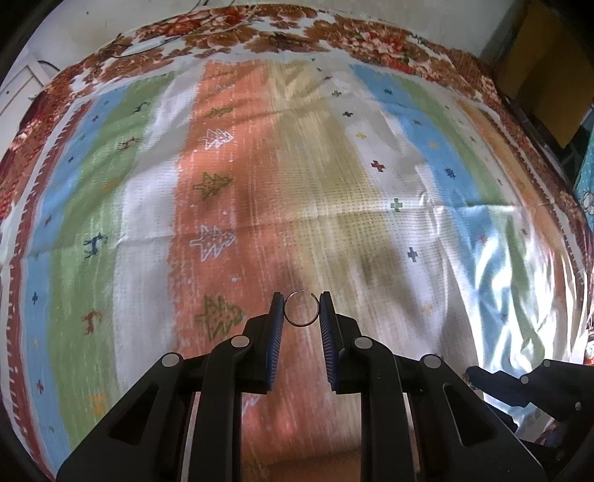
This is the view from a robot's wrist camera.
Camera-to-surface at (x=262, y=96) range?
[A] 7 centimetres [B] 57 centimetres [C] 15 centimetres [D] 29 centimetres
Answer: [D]
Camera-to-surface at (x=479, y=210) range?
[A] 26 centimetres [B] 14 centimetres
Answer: [A]
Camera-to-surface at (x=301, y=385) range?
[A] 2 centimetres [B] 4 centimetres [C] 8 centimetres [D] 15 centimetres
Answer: [D]
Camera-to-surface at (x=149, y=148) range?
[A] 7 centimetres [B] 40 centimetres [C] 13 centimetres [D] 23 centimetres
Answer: [D]
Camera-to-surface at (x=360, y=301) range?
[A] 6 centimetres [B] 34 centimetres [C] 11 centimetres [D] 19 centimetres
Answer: [D]
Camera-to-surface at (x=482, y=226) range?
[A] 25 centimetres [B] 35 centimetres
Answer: [A]
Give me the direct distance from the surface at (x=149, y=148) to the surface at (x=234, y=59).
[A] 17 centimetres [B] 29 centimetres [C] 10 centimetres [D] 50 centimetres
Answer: [B]
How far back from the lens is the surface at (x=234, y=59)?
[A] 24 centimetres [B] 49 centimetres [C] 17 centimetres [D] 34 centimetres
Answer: [D]
